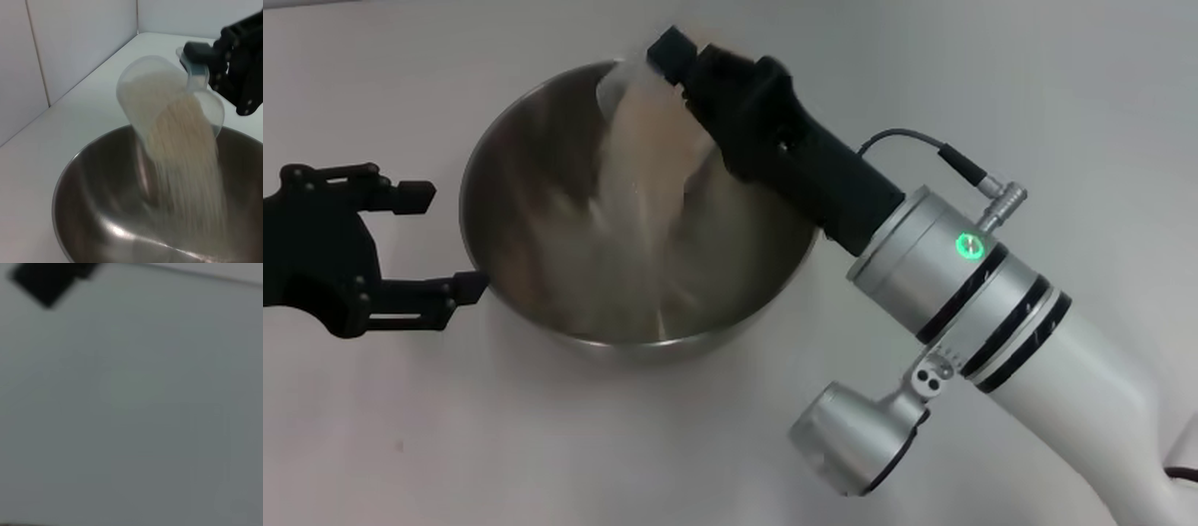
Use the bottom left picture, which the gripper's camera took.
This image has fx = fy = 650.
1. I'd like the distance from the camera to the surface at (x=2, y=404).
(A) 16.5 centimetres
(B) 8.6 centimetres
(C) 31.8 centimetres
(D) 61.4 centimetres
(D)
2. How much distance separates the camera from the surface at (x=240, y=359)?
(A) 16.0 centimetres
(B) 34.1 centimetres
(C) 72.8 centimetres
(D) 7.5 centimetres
(C)
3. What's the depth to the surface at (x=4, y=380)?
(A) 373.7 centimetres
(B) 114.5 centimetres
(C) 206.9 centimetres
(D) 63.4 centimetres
(D)
